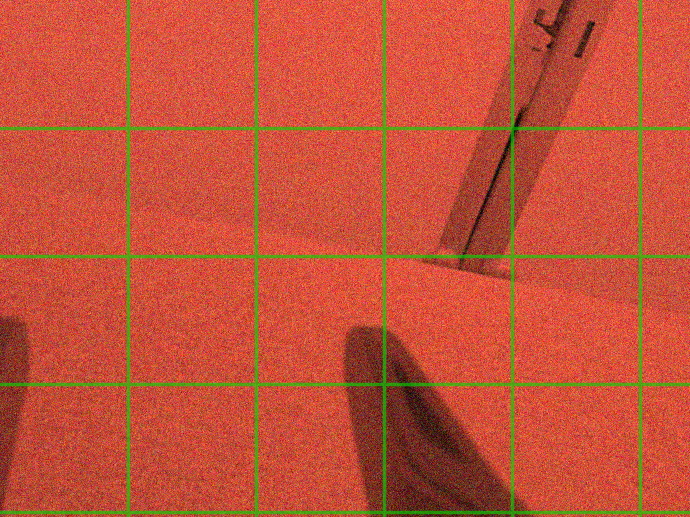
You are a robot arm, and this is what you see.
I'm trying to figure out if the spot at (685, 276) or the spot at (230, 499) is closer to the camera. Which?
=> spot at (230, 499)
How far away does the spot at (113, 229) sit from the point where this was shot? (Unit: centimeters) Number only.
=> 45.9
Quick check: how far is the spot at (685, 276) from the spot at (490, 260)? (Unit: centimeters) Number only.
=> 22.1
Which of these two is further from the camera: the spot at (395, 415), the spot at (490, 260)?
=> spot at (490, 260)
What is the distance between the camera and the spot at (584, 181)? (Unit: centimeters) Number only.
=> 92.3
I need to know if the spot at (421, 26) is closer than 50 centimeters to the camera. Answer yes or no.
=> no
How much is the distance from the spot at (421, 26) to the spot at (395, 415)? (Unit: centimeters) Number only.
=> 77.5
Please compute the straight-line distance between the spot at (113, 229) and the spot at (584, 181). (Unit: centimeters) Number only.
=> 60.3
